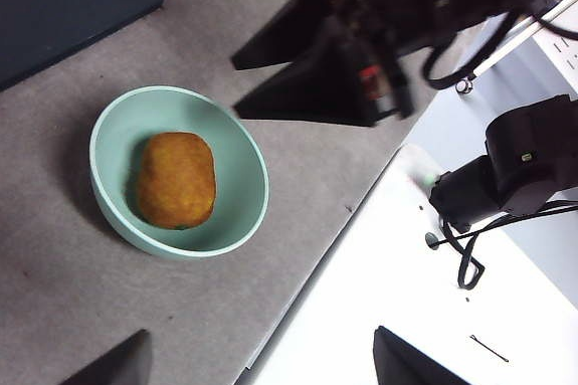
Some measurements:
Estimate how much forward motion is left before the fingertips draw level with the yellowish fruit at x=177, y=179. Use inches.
7.5in more.

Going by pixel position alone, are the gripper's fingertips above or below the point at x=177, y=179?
In the image, the gripper's fingertips are below the point at x=177, y=179.

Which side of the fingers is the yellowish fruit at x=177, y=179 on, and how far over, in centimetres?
Maybe 5.9cm left.

